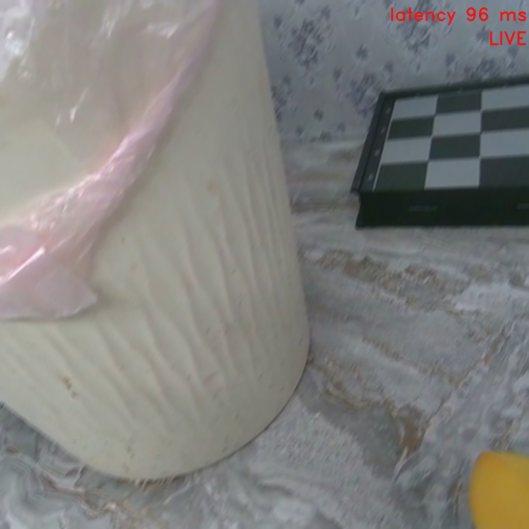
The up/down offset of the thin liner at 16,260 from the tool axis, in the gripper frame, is 1.5 centimeters up.
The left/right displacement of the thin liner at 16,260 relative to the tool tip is 7.0 centimeters to the left.
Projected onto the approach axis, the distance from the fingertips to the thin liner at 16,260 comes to 7.9 centimeters.
